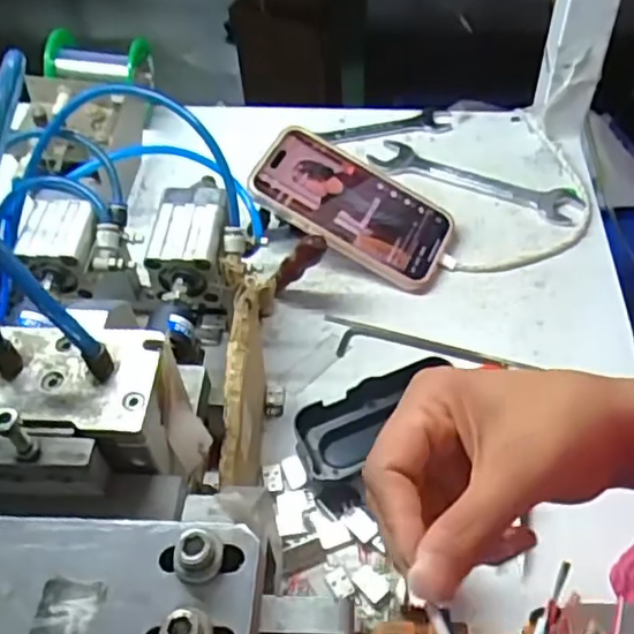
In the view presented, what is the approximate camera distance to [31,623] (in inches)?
7.10

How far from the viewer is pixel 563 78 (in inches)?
22.24

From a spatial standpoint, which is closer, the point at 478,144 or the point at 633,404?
the point at 633,404

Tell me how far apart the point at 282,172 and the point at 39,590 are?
1.229 ft

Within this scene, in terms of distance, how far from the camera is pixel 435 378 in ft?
0.879

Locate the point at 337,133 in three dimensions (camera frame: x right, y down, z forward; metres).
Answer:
(0.018, -0.166, 0.625)

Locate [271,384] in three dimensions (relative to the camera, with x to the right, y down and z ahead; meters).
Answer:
(-0.030, 0.044, 0.464)

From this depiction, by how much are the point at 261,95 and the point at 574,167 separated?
1.546m

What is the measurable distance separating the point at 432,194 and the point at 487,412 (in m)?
0.357

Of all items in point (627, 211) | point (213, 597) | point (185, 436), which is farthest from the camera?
point (627, 211)

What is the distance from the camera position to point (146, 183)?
0.610m

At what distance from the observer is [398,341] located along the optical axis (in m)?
0.483

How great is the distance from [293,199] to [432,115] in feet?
0.666

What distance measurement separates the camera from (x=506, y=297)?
50.2 cm

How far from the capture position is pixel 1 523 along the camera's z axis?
0.197m

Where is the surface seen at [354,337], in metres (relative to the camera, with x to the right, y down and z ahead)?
(0.026, 0.014, 0.486)

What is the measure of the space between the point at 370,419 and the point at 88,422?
0.233 meters

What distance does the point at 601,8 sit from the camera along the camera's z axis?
0.520 metres

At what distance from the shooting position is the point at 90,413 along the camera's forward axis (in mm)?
241

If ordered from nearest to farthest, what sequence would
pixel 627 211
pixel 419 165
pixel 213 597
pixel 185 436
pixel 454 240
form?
pixel 213 597 < pixel 185 436 < pixel 454 240 < pixel 419 165 < pixel 627 211

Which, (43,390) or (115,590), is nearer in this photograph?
(115,590)

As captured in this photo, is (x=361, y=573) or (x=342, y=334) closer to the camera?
(x=361, y=573)

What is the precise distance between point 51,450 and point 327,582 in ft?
0.661
